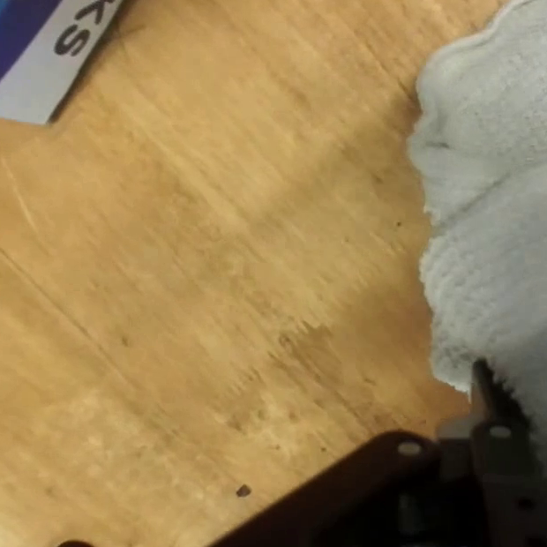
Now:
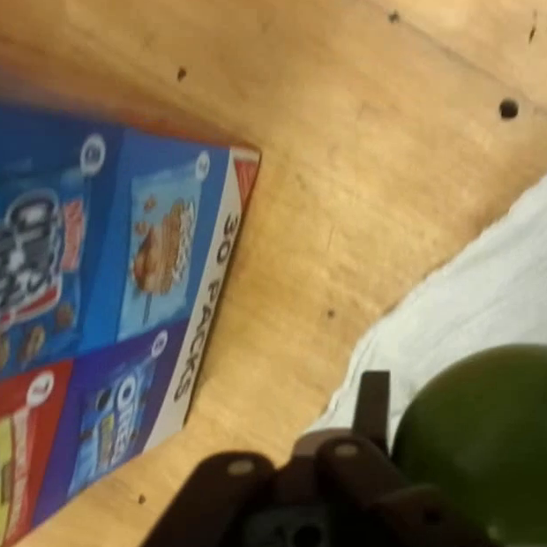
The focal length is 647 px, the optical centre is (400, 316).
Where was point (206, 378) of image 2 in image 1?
[122, 38]
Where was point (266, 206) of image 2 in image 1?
out of view
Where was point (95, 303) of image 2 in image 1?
out of view
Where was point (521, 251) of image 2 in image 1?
out of view
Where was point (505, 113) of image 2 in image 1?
out of view
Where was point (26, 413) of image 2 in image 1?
out of view
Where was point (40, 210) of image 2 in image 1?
out of view
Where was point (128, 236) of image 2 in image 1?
out of view
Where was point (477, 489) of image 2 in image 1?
moved
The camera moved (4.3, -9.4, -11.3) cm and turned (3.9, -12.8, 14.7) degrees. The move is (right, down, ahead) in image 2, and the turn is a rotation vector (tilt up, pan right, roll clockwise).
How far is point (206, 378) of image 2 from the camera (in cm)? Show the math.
Same point in image 1: (122, 38)
Lens distortion: small
With the camera's turn undone = (122, 38) rotated by (-3.9, 12.8, -14.7) degrees = (235, 161)
Shift in y = 161 - 378 = -217 px
Pixels from centre = 161 - 316 = -155 px
Depth = (focal length × move down - pixels from centre × move ahead) / shift = (647 × (-9.4) - (-155) × (-11.3)) / (-217) = (-6081.8 - 1751.5) / (-217) = -7833.3 / (-217) = 36.1 cm
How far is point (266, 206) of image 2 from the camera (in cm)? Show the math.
Same point in image 1: out of view, so can't triangulate
Depth ≈ 33.9 cm
